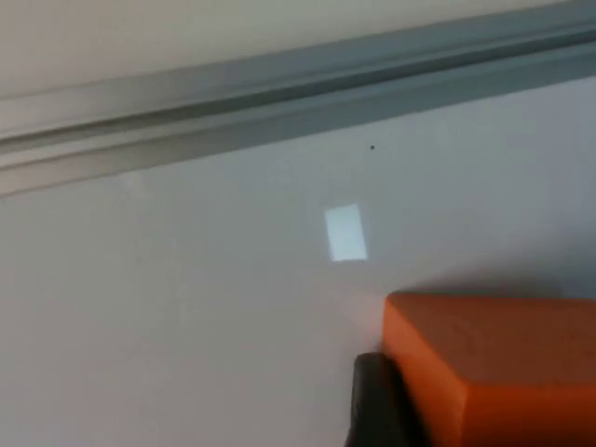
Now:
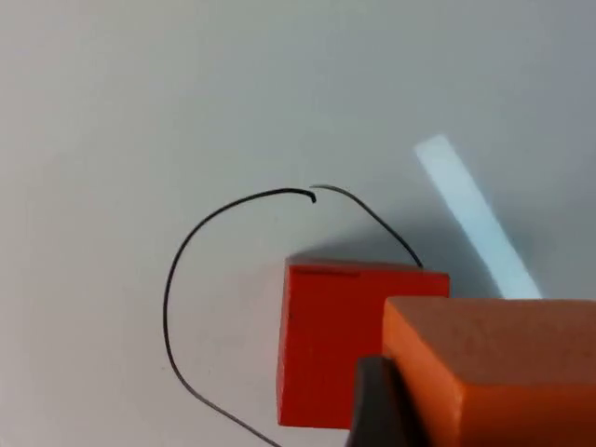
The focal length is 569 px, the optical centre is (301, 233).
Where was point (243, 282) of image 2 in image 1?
out of view
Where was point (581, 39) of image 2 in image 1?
out of view
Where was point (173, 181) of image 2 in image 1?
out of view
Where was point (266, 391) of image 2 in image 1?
out of view
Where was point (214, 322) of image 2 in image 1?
out of view
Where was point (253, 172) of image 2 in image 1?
out of view
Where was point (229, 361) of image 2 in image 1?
out of view
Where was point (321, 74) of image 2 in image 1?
out of view
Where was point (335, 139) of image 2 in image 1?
out of view
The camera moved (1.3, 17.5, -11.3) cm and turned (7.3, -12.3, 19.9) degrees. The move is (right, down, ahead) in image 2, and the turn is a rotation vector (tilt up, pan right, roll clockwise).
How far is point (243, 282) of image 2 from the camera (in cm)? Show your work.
In image 1: out of view, so can't triangulate
Depth by eye: about 22.9 cm
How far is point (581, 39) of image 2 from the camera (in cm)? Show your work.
In image 1: out of view, so can't triangulate
Depth by eye: about 23.8 cm
